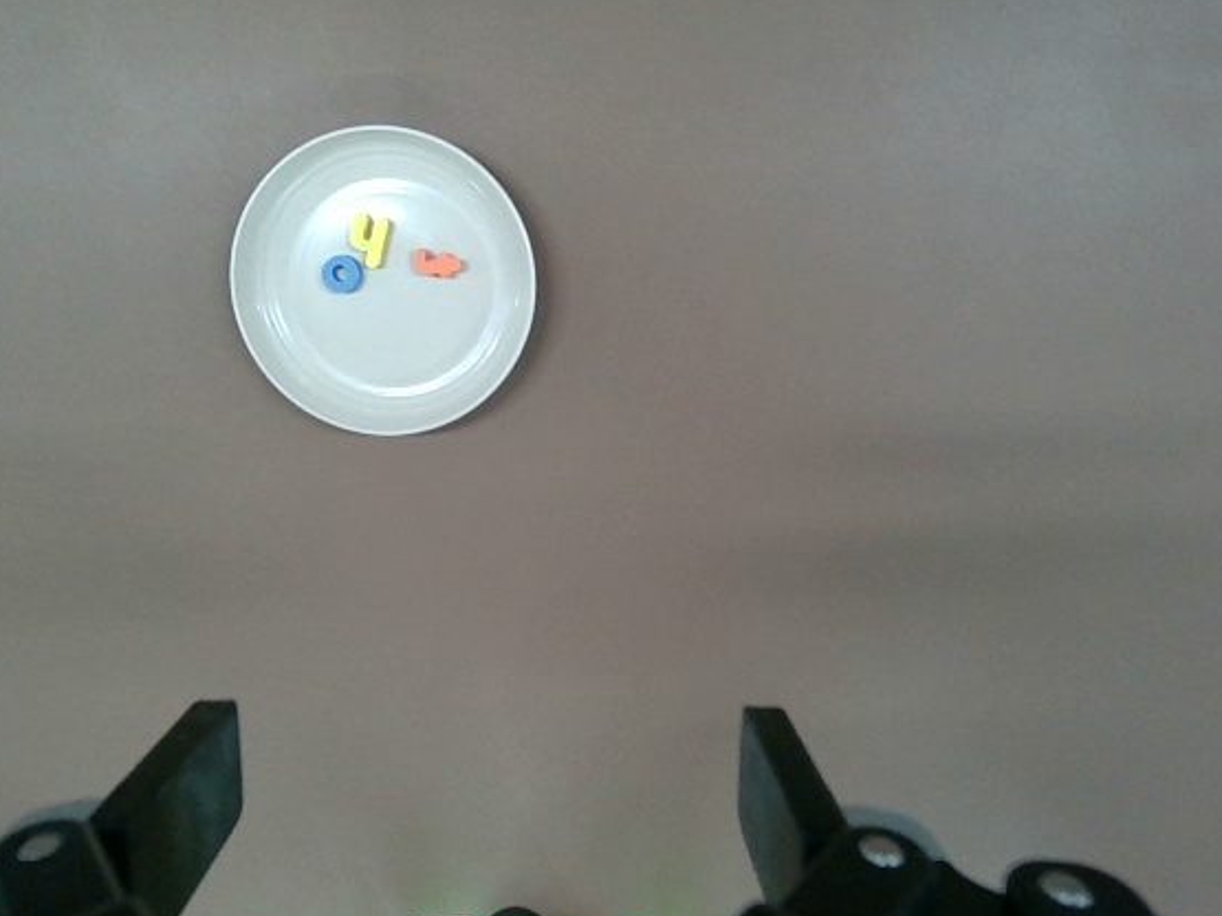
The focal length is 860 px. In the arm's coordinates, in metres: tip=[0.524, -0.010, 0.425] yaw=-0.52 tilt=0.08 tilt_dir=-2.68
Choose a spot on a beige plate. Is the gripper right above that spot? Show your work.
Beige plate: pixel (395, 379)
Where the gripper would land: (560, 387)
Offset right in the picture ≈ -0.112 m
Offset up in the picture ≈ 0.006 m
Picture right, in the arm's axes = (cos(yaw), sin(yaw)) = (cos(-0.52), sin(-0.52)) = (0.868, -0.497)
Picture up, in the arm's axes = (-sin(yaw), cos(yaw)) = (0.497, 0.868)
Move = offset right × picture right + offset up × picture up = -0.112 × (0.868, -0.497) + 0.006 × (0.497, 0.868) = (-0.094, 0.061) m
Goal = tip + move = (0.524, -0.010) + (-0.094, 0.061) = (0.430, 0.051) m
Length of the move = √((-0.094)² + 0.061²) = 0.112 m
Lined up (within 0.02 m)? 0.112 ≥ 0.02, so no
